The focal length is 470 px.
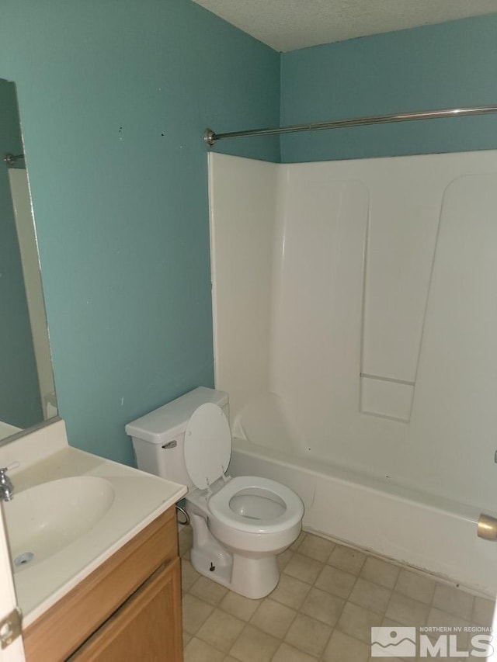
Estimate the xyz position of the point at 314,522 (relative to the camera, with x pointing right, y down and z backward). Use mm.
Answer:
(325, 949, -2309)

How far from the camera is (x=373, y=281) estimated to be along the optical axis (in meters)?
2.61

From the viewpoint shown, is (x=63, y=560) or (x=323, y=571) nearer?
(x=63, y=560)

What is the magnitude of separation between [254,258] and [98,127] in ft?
3.85

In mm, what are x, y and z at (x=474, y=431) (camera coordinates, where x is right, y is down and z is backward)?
(1189, 528, -2461)

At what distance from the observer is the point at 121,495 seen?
4.45ft

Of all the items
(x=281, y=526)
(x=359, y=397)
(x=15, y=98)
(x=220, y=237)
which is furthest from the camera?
(x=359, y=397)

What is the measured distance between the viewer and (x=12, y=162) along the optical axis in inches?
54.9

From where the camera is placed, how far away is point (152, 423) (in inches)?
75.7

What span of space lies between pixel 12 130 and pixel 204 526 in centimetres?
174

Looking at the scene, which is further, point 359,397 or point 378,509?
point 359,397

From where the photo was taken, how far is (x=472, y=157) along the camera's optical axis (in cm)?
226

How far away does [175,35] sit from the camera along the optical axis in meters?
1.91

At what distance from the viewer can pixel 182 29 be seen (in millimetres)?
1943

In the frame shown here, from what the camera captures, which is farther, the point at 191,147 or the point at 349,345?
the point at 349,345

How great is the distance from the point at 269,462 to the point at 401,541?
68 centimetres

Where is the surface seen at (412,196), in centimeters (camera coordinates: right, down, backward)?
(85, -70, -243)

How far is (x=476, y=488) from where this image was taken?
97.9 inches

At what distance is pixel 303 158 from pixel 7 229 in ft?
6.28

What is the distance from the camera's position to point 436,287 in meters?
2.45

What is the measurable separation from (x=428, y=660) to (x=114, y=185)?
2.10 m

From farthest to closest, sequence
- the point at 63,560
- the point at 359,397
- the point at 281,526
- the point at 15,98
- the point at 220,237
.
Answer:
1. the point at 359,397
2. the point at 220,237
3. the point at 281,526
4. the point at 15,98
5. the point at 63,560

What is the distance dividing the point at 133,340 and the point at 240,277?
31.9 inches
